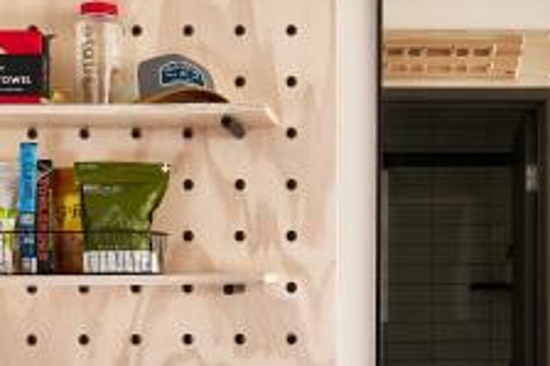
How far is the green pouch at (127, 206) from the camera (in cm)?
206.6
